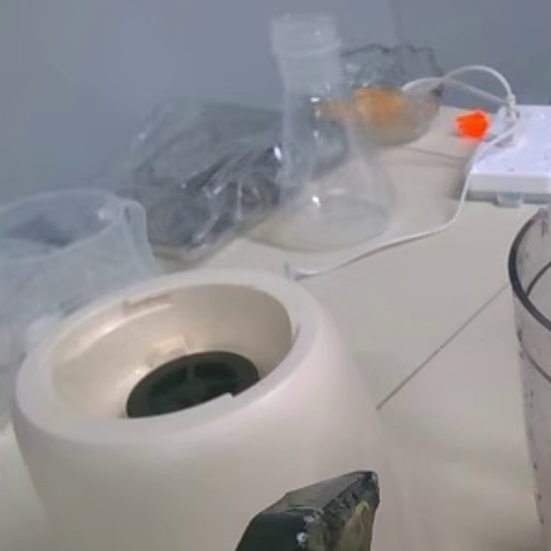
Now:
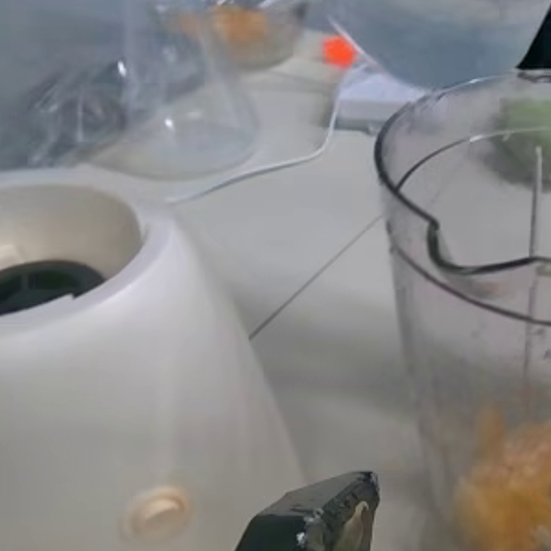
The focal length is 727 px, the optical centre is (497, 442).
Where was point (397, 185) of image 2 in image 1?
[527, 290]
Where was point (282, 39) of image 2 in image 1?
[420, 117]
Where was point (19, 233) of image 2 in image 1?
[188, 326]
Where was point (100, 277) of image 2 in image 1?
[255, 371]
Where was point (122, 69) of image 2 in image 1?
[278, 152]
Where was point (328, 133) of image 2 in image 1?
[460, 205]
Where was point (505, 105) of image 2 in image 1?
out of view
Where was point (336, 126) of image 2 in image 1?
[467, 198]
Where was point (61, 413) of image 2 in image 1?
[215, 498]
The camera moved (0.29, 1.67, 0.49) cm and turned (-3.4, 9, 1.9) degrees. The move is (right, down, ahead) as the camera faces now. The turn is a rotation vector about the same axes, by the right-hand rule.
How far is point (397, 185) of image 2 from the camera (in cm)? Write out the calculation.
In image 1: (527, 290)
Lens distortion: small
Without the rotation = (527, 290) rotated by (3.4, -9, -1.9) degrees = (406, 244)
Parallax in y = 244 - 185 = 59 px
Pixels from centre = 244 - 442 = -198 px
Depth = (focal length * move down - pixels from centre * move ahead) / parallax = (727 * 1.67 - (-198) * 0.49) / 59 = (1214.09 - (-97.02)) / 59 = 1311.11 / 59 = 22.2 cm
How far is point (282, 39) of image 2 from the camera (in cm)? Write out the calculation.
In image 1: (420, 117)
Lens distortion: too large to triangulate
Estimated depth ≈ 70.5 cm
